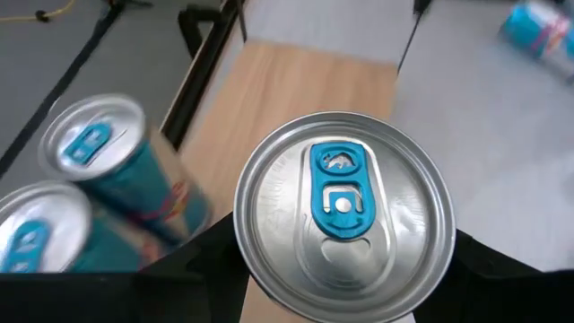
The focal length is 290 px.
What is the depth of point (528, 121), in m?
0.365
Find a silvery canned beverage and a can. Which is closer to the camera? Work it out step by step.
Silvery canned beverage: pixel (106, 152), depth ≈ 14.2 cm
Can: pixel (343, 218), depth ≈ 7.2 cm
Compare the depths: 7.2 < 14.2
Closer to the camera: can
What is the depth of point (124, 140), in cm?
14.5
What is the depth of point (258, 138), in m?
0.300
